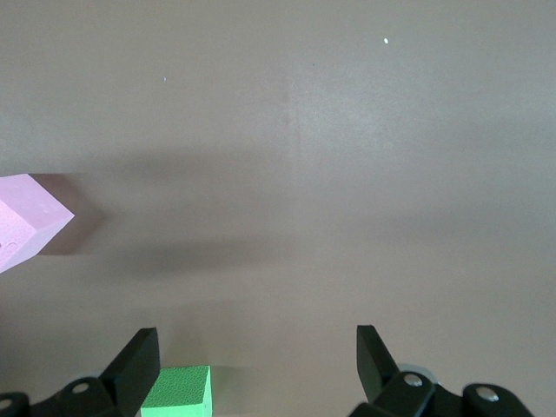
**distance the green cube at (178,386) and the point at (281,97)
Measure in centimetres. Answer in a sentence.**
The Euclidean distance from the green cube at (178,386) to the point at (281,97) measures 31.7 cm.

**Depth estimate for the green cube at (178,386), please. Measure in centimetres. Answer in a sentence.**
In this image, the depth of the green cube at (178,386) is roughly 35.2 cm.

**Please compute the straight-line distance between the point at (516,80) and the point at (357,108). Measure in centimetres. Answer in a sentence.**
In the real scene, the point at (516,80) and the point at (357,108) are separated by 17.3 cm, point to point.

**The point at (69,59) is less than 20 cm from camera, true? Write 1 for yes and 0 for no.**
0

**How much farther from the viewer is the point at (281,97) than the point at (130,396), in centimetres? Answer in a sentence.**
In this image, the point at (281,97) is behind the point at (130,396) by roughly 21.3 cm.

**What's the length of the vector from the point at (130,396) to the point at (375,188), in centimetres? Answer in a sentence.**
The point at (375,188) lies at a distance from the point at (130,396) of about 30.0 cm.

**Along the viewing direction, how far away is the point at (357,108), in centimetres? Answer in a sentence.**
The range from the camera to the point at (357,108) is 34.2 cm.

